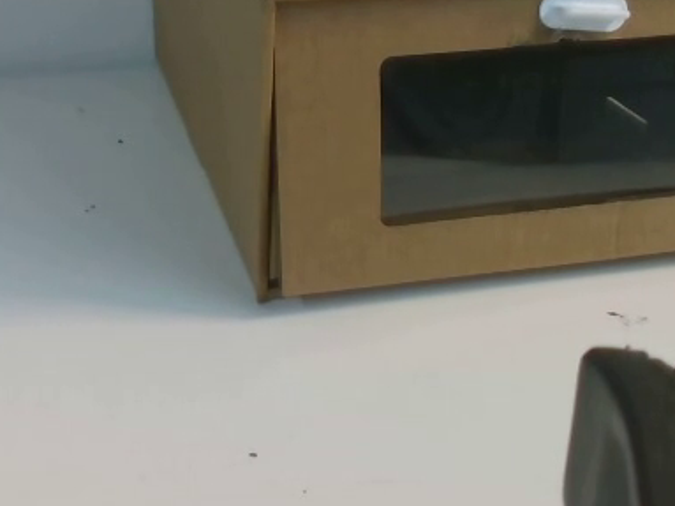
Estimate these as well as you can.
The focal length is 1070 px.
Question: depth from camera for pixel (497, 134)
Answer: 47.7 centimeters

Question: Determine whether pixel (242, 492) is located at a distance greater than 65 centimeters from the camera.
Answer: no

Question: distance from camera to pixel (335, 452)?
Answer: 40.2 centimeters

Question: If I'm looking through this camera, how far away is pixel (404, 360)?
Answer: 45.5 centimeters

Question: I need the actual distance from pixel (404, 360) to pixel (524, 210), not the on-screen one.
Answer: 9.6 centimeters

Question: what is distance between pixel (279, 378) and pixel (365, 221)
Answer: 8.2 centimeters

